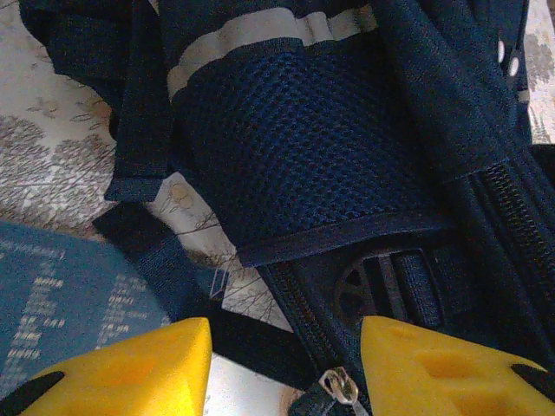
depth to the spot at [368, 336] (m): 0.09
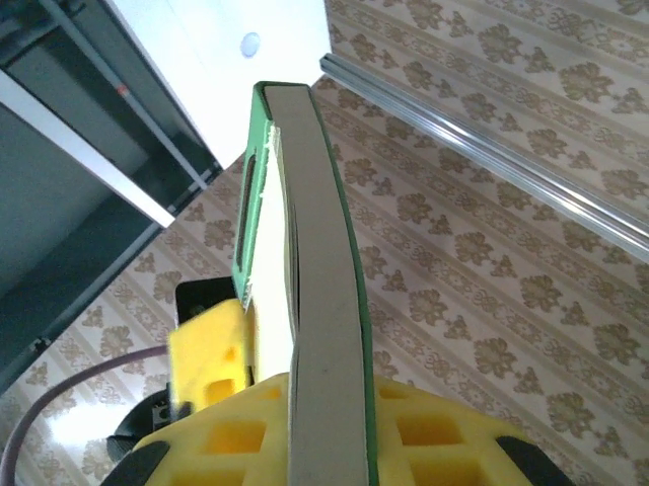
depth to the spot at [207, 366] (m): 0.14
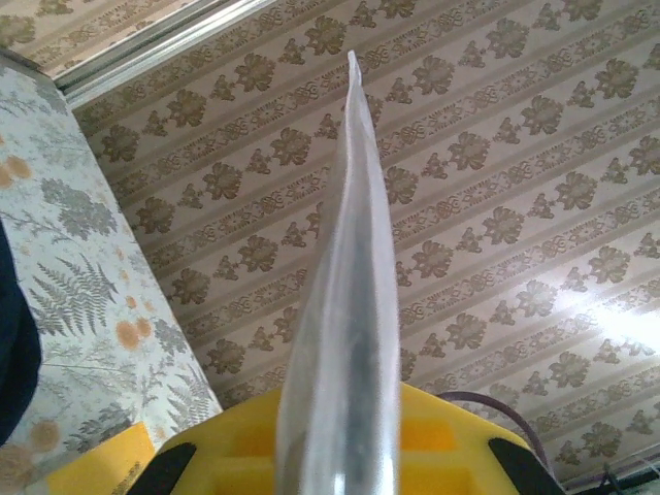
depth to the spot at [480, 40] (m): 0.67
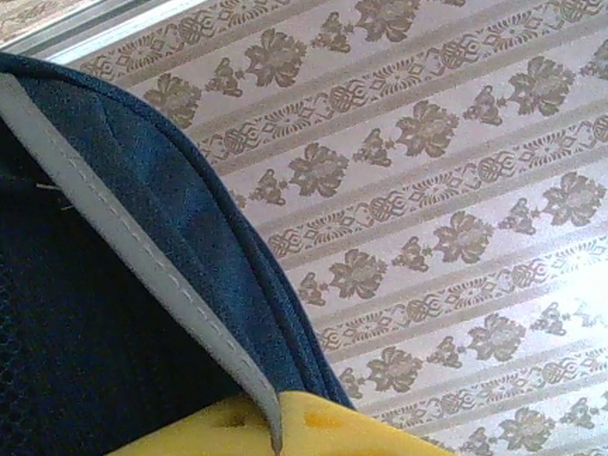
depth to the spot at [251, 449] (m): 0.07
